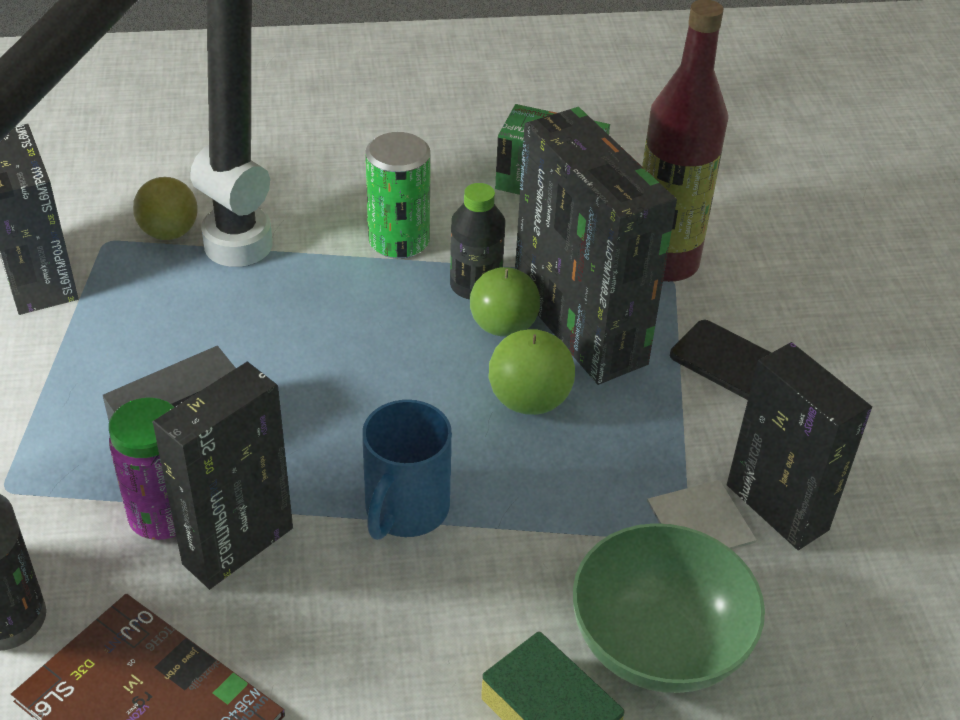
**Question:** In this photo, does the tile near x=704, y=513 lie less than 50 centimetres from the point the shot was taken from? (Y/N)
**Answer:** N

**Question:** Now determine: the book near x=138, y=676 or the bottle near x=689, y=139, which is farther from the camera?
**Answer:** bottle

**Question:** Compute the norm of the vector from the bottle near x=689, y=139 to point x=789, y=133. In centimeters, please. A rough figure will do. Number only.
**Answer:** 37

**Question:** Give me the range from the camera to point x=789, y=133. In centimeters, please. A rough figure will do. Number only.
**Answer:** 162

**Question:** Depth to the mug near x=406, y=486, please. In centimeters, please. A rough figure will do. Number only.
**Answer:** 112

